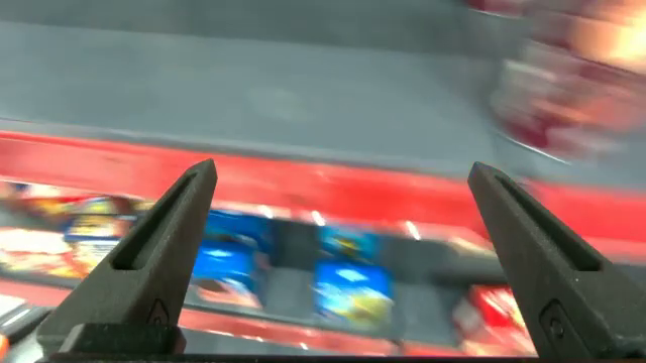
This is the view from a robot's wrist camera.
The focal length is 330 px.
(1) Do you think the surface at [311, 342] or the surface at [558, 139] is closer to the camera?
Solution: the surface at [558, 139]
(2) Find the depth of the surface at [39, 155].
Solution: 24.3 cm
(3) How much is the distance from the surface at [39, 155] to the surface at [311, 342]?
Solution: 44.9 cm
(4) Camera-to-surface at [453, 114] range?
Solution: 24.8 cm
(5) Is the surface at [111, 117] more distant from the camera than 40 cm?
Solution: no
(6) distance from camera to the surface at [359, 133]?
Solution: 23.6 cm
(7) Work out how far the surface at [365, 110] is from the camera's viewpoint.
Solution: 25.0 cm
